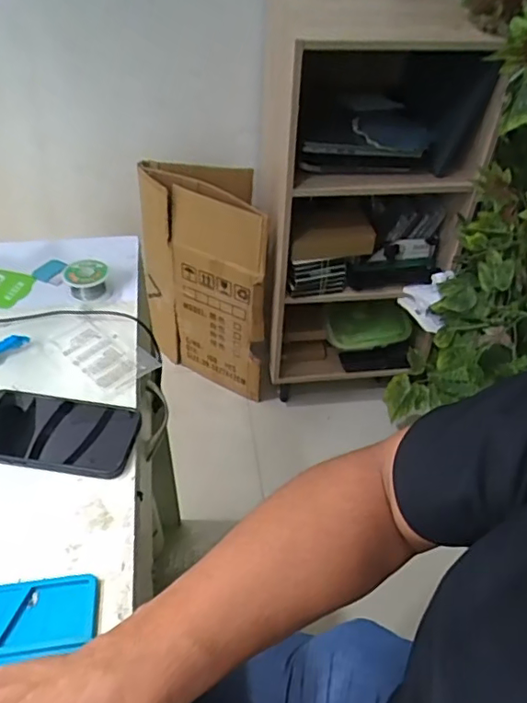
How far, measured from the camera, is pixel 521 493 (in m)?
0.28

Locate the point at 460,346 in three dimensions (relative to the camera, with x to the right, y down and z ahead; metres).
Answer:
(0.402, -0.010, 1.142)

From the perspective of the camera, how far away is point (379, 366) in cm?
144.1

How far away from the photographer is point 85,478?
1.610ft

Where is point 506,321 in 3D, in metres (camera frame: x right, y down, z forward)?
(0.399, -0.049, 0.917)

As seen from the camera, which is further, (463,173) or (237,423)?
(237,423)

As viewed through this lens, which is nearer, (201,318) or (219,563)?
(219,563)

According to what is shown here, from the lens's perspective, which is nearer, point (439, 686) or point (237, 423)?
point (439, 686)

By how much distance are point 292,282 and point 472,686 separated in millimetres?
1006

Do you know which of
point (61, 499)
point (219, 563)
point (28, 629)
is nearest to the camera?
point (219, 563)

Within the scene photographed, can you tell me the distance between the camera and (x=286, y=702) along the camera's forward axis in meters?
0.53

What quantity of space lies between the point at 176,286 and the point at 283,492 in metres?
1.09

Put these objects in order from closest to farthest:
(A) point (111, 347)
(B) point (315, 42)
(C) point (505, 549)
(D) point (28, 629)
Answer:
(C) point (505, 549)
(D) point (28, 629)
(A) point (111, 347)
(B) point (315, 42)

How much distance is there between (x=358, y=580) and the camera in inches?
14.97

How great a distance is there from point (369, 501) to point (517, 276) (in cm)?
81.1

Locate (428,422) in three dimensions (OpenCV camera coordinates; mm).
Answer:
(116, 50, 393)

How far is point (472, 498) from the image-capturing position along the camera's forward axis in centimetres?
31.5

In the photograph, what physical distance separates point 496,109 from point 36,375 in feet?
2.71

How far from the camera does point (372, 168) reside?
1070 mm

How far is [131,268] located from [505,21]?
692mm

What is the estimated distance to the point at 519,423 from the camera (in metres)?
0.30

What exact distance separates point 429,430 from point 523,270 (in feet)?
2.55

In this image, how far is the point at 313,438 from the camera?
152.3cm
